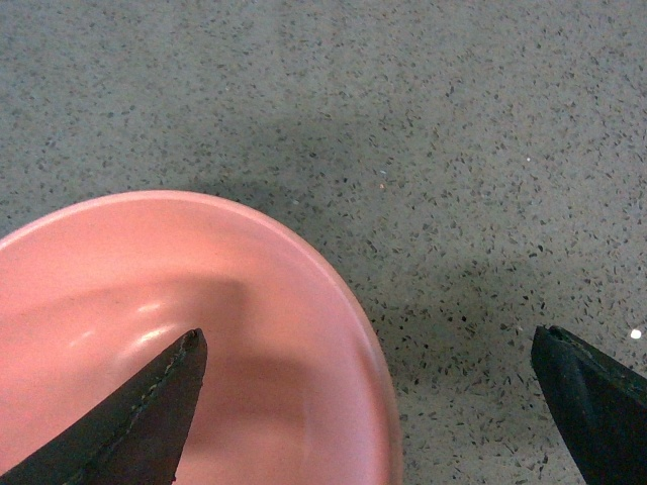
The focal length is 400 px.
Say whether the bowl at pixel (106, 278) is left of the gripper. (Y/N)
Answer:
Y
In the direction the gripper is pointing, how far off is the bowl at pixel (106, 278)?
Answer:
0.038 meters more.
